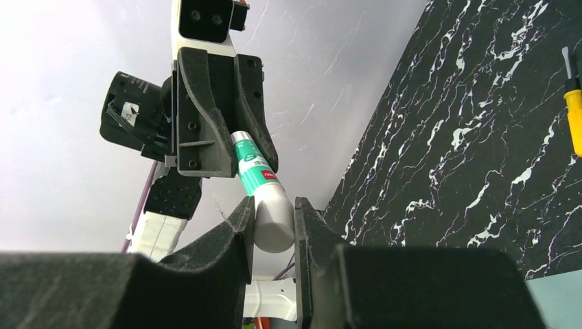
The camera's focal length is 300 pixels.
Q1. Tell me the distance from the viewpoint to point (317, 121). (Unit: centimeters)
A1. 75.5 centimeters

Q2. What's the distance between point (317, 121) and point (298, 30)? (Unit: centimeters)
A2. 21.8 centimeters

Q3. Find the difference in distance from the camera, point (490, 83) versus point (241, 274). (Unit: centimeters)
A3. 36.7 centimeters

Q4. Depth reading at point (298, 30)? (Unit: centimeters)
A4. 64.7 centimeters

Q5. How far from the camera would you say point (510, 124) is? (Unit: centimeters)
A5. 42.6 centimeters

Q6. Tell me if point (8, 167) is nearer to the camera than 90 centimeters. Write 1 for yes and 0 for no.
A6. 1

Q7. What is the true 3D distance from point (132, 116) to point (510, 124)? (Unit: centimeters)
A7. 49.1 centimeters

